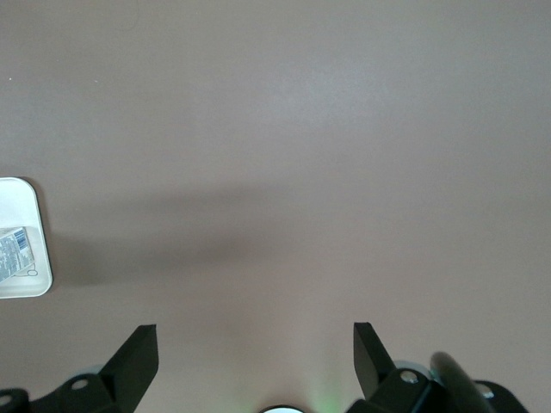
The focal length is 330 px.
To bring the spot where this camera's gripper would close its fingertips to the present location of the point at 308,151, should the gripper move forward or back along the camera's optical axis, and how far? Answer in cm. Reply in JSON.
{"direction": "forward", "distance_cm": 40.7}

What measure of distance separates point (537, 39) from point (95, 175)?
770mm

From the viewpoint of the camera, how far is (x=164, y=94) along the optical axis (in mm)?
547

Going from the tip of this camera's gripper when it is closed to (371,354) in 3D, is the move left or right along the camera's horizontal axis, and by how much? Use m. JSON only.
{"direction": "right", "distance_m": 0.045}

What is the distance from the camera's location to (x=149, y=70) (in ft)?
1.768

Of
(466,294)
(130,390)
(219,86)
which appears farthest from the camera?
(466,294)

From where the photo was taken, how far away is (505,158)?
578 millimetres

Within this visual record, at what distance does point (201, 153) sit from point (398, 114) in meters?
0.340

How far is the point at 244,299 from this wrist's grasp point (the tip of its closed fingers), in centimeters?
48.0

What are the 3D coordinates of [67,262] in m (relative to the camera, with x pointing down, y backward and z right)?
(0.101, -0.606, -0.385)

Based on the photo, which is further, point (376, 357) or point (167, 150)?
point (167, 150)

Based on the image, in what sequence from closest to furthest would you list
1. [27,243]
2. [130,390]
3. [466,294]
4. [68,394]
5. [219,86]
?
[68,394] < [130,390] < [219,86] < [27,243] < [466,294]

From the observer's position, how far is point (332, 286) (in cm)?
62.5

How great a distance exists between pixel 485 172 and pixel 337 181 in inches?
10.34

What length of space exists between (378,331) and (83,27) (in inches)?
29.20

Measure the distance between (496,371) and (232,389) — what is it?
535mm

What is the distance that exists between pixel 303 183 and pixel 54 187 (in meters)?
0.434

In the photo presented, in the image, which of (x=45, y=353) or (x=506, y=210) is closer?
(x=506, y=210)

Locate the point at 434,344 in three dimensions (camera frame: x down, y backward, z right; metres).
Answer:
(0.271, -0.654, 0.310)

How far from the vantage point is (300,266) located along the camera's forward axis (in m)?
0.615

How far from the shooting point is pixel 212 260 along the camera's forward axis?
1.999 feet

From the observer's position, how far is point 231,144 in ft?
1.857

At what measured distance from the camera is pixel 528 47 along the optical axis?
54.0 cm

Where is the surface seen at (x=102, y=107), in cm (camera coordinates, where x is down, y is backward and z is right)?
(-16.8, -55.0, -29.1)

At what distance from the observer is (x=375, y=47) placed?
1.760 ft

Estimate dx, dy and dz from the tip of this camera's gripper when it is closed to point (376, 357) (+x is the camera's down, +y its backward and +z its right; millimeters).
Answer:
(-6, 46, 46)

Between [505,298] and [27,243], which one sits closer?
[27,243]
